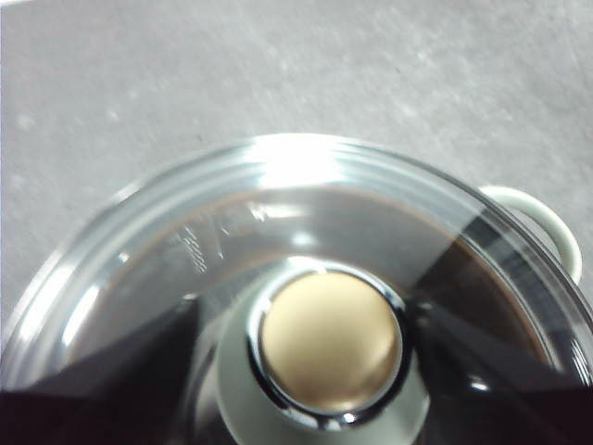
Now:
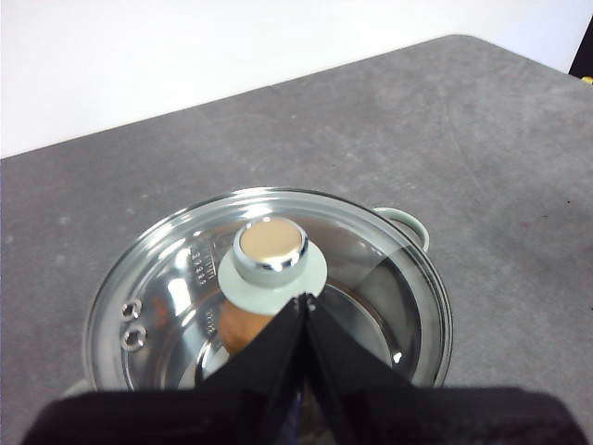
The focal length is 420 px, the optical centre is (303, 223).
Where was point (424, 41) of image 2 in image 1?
out of view
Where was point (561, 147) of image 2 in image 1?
out of view
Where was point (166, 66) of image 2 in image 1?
out of view
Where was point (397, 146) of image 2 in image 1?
[490, 49]
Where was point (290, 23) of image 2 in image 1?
out of view
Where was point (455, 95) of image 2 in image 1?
out of view
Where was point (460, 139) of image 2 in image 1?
[580, 47]
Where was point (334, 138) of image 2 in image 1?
[401, 27]
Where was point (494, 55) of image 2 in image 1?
out of view
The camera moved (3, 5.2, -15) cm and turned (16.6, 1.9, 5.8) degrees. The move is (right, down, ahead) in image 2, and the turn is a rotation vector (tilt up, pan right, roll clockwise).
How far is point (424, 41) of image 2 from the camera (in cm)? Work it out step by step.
In image 1: out of view, so can't triangulate
Depth by eye ≈ 96.6 cm
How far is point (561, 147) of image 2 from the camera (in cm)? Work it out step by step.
In image 1: out of view, so can't triangulate
Depth by eye ≈ 65.9 cm
